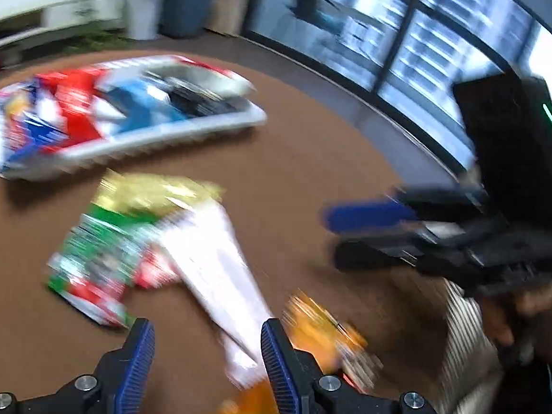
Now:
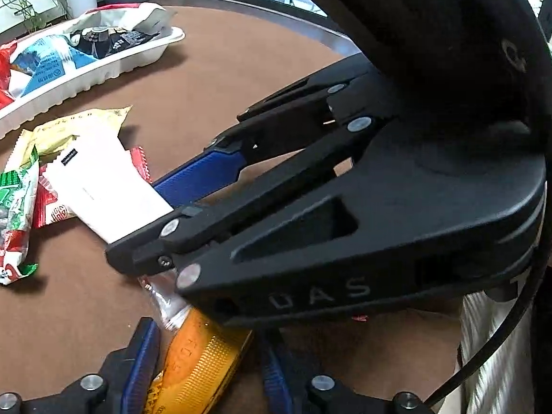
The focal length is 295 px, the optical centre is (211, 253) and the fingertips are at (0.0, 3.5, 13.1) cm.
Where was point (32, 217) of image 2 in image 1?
[139, 272]
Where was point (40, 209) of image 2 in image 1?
[147, 266]
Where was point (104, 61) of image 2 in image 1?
[193, 124]
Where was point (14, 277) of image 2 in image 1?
[114, 323]
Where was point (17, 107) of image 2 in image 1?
[111, 145]
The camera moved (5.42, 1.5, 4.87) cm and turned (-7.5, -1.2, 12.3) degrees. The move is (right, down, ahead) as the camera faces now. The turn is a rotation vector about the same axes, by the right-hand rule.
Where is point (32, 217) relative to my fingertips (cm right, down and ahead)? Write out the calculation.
Match in image 1: (139, 272)
Lens distortion: too large to triangulate
Depth ≈ 14.7 cm
Right of the camera ≈ -10.3 cm
Down from the camera ≈ -2.1 cm
From the fingertips = (right, down, depth) - fingertips = (-10.3, -2.1, 14.7) - (0.0, 3.5, 13.1) = (-10.3, -5.6, 1.6) cm
Is that point where the fingertips would close? no
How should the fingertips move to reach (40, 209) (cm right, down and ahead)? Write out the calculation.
Match in image 1: (147, 266)
Lens distortion: too large to triangulate
Depth ≈ 15.1 cm
Right of the camera ≈ -10.0 cm
Down from the camera ≈ -2.6 cm
From the fingertips = (right, down, depth) - fingertips = (-10.0, -2.6, 15.1) - (0.0, 3.5, 13.1) = (-10.0, -6.1, 2.0) cm
Is that point where the fingertips would close? no
